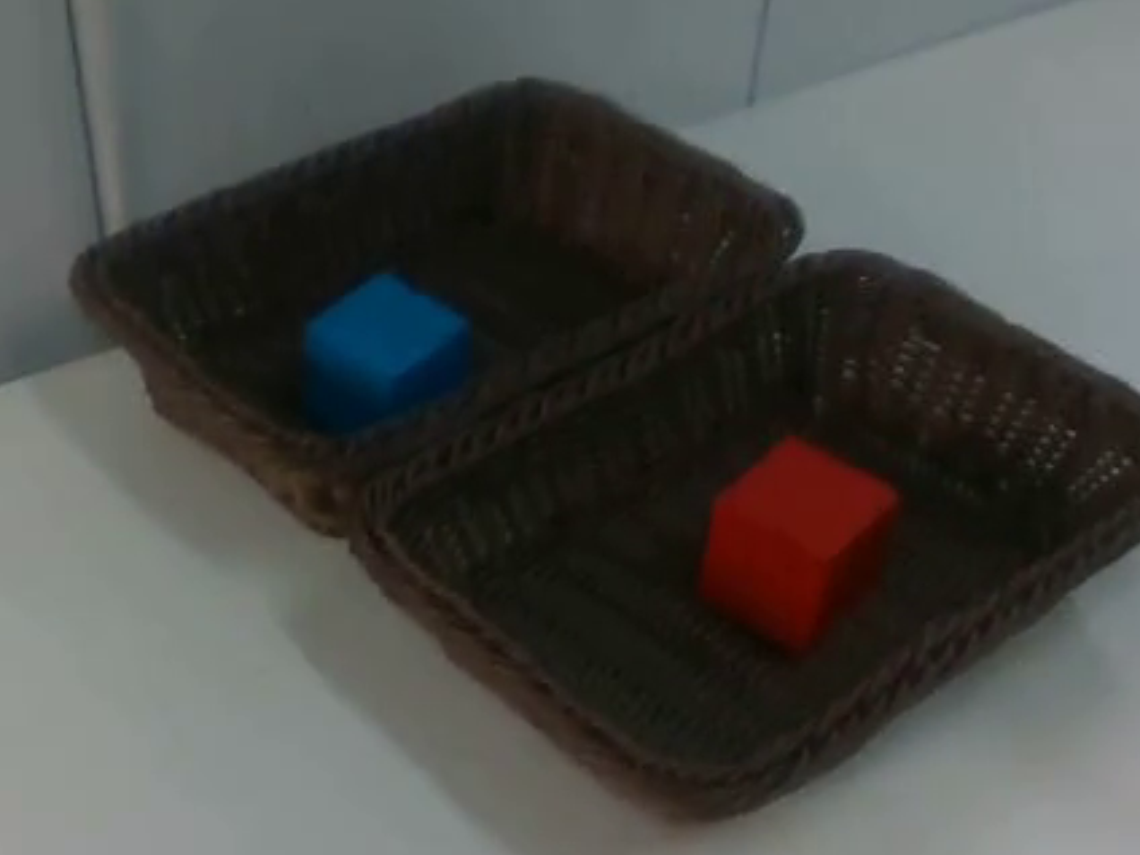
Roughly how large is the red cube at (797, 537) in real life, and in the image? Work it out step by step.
Physical span ~ 7.0 cm
Opposite edges: (750, 626), (839, 460)
Span in the image = sqrt((839 - 750)**2 + (626 - 460)**2) = 188 px
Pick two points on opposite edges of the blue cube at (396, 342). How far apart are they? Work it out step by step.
Physical span ~ 7.1 cm
Opposite edges: (305, 388), (456, 312)
Span in the image = sqrt((456 - 305)**2 + (388 - 312)**2) = 169 px
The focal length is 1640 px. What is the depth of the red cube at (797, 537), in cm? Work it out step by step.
Distance = focal length * physical span / span in the image = 1640 * 7.0 / 188 = 61.1 cm
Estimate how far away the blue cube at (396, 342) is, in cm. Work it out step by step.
Distance = focal length * physical span / span in the image = 1640 * 7.1 / 169 = 68.9 cm
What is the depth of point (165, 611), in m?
0.65
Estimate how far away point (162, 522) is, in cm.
69.3
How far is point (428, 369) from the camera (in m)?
0.67
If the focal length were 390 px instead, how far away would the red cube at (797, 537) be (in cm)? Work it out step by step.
Distance = focal length * physical span / span in the image = 390 * 7.0 / 188 = 14.5 cm
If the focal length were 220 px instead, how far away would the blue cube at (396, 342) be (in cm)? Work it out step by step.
Distance = focal length * physical span / span in the image = 220 * 7.1 / 169 = 9.2 cm
